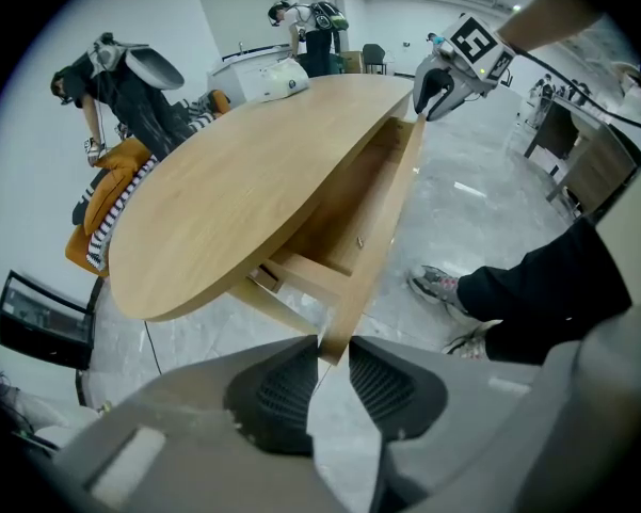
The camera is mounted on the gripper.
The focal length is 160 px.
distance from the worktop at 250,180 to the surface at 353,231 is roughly 144 mm
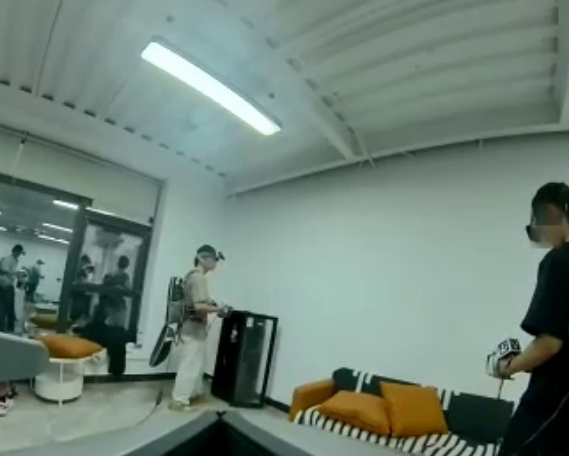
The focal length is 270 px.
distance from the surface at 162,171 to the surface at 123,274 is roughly 1329 mm
